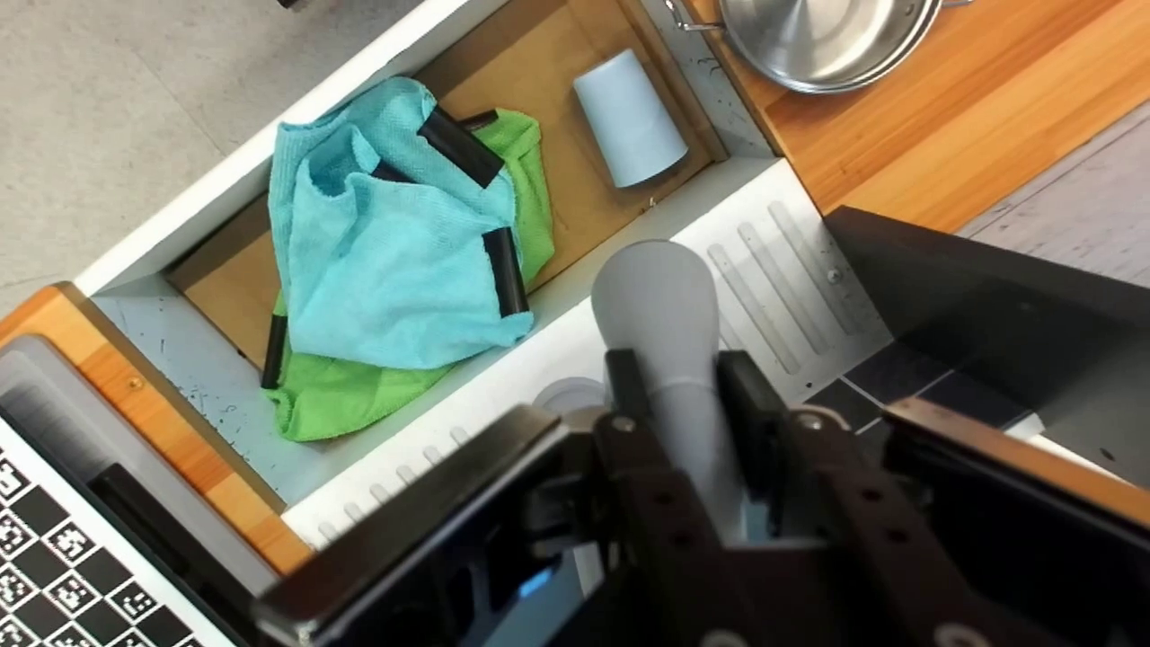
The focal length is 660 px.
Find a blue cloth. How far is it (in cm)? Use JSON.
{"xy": [395, 270], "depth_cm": 36.8}
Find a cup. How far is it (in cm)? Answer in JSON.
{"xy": [632, 118], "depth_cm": 36.3}
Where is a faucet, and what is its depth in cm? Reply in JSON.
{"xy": [659, 300], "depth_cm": 17.8}
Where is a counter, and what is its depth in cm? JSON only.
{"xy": [1007, 136], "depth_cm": 31.6}
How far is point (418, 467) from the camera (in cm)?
11.1
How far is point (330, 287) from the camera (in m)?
0.384
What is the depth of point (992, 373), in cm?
26.4
